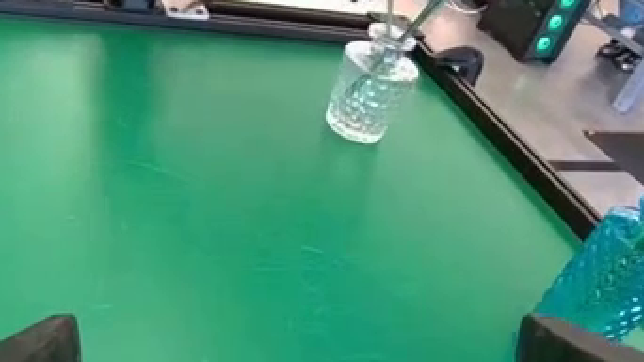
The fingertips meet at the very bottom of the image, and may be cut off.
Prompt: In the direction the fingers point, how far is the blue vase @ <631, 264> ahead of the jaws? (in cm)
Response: 23.5 cm forward.

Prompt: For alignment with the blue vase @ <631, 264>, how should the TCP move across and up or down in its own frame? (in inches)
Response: It's 8.6 in right and 3.2 in down in the gripper's frame.

